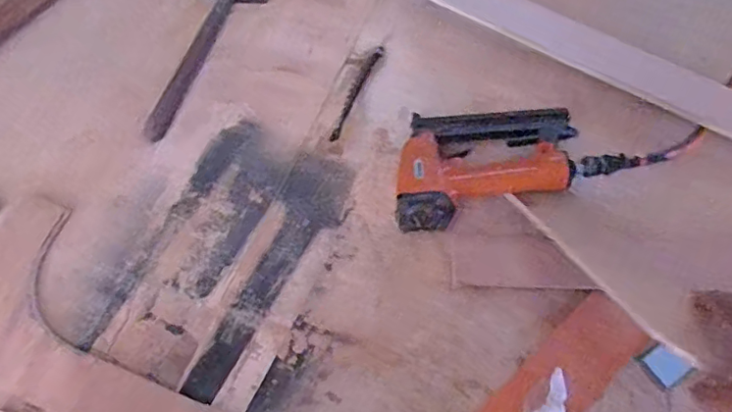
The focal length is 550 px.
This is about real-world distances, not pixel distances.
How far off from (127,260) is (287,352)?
22.0 cm

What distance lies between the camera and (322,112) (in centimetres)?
73.4

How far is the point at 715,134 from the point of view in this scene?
2.223 ft

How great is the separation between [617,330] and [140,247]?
0.539 m

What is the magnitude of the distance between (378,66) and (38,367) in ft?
1.800

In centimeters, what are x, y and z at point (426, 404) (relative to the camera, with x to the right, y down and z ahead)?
(6.1, 20.2, 56.0)

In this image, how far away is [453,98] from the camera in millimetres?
730

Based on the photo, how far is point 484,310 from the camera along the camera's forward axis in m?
0.600

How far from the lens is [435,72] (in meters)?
0.753

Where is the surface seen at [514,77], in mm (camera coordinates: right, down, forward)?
(197, -171, 729)

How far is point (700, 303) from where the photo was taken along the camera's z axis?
50.0cm

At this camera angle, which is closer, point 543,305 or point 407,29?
point 543,305

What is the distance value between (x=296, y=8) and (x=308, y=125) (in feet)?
0.697

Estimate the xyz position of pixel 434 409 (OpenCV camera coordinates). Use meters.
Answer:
(0.069, 0.206, 0.559)

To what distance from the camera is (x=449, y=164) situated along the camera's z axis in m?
0.648

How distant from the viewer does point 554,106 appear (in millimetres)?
694

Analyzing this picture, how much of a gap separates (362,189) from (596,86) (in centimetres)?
31.7

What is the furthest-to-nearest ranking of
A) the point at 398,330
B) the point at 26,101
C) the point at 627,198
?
the point at 26,101 > the point at 627,198 > the point at 398,330

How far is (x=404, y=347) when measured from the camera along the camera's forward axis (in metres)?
0.578

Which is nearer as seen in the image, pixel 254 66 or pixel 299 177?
pixel 299 177

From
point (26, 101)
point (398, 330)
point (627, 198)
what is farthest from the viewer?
point (26, 101)

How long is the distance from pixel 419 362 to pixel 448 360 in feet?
0.103

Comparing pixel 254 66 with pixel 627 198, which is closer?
pixel 627 198
